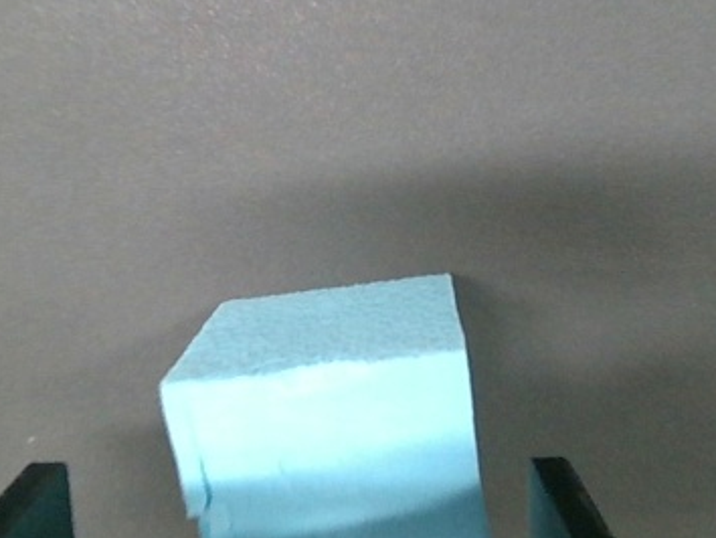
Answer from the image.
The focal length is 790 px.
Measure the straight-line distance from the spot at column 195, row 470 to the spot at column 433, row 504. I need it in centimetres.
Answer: A straight line from the spot at column 195, row 470 to the spot at column 433, row 504 would be 4.3cm long.
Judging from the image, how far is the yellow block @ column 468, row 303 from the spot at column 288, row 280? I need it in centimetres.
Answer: There isn't a yellow block in this view.
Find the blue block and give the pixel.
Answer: column 336, row 500
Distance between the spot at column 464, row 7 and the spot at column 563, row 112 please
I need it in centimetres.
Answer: The distance separating the spot at column 464, row 7 and the spot at column 563, row 112 is roughly 3.4cm.
